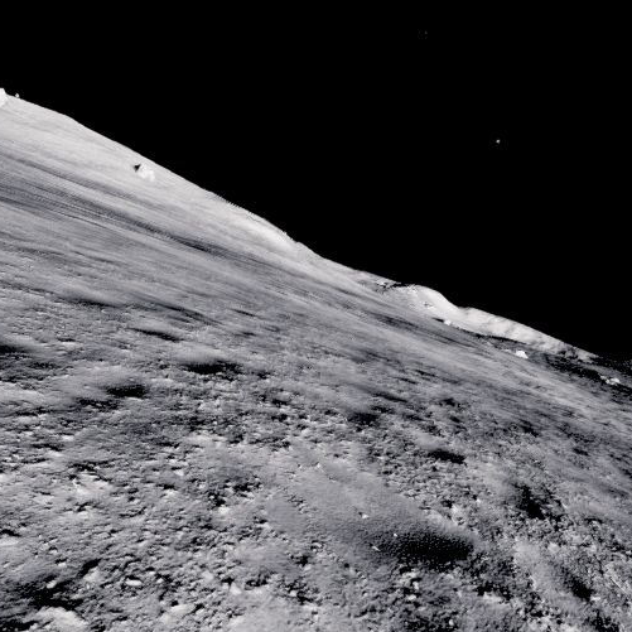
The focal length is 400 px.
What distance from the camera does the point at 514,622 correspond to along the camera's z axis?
2.49m

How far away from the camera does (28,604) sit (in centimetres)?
147

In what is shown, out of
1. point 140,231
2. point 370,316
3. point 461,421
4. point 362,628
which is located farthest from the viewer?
point 370,316

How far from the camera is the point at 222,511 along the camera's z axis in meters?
2.43

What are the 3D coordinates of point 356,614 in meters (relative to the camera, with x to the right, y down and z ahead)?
(0.21, 1.59, 2.05)

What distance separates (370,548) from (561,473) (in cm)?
544

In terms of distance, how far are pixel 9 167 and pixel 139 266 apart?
26.3m

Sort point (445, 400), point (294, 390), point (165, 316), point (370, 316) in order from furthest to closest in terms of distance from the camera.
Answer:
point (370, 316) > point (445, 400) > point (165, 316) > point (294, 390)

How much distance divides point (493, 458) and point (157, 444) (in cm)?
497

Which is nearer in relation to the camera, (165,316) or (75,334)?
(75,334)

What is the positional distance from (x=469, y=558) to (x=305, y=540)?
143 cm

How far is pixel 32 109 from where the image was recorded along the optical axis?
7322 centimetres

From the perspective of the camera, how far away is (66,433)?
8.48 feet

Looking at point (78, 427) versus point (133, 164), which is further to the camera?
point (133, 164)

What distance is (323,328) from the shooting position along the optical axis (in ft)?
39.9

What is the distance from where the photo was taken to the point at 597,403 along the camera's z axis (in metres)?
30.7

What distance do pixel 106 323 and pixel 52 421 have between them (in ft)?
8.51

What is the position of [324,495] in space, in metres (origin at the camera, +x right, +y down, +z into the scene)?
(0.07, 1.42, 3.09)

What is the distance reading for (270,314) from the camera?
1079 centimetres

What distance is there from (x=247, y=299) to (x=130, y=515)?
9.93m

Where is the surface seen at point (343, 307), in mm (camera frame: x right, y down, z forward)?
(1650, -449, 24477)

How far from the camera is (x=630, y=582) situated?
369cm

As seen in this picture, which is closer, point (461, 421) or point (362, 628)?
point (362, 628)
